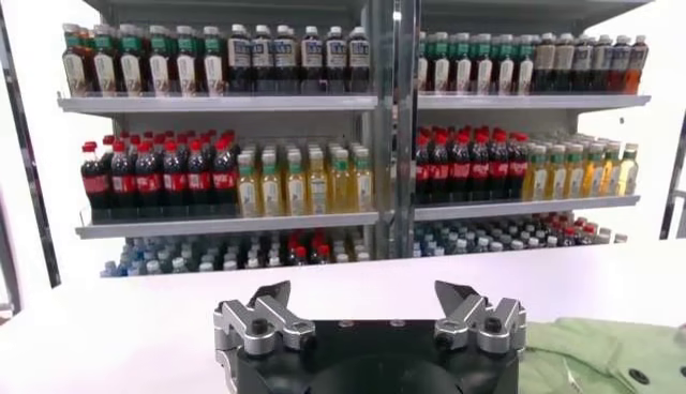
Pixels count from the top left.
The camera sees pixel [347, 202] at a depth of 114 centimetres.
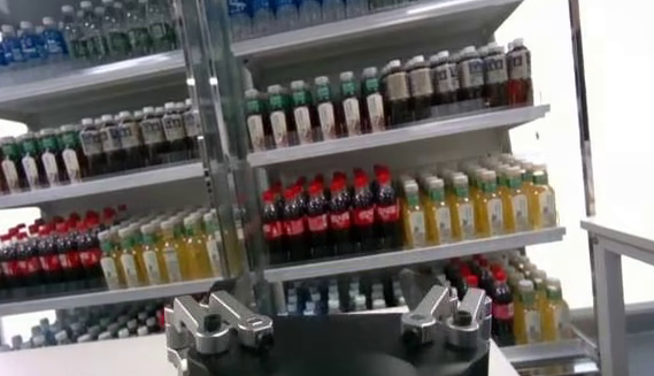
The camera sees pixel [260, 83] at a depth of 142 centimetres.
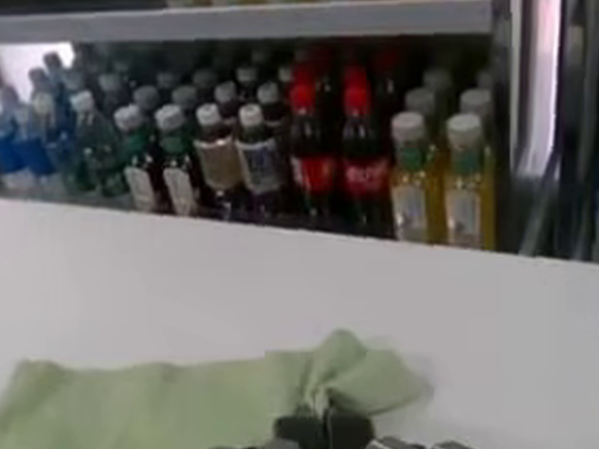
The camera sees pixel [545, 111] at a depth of 69 centimetres.
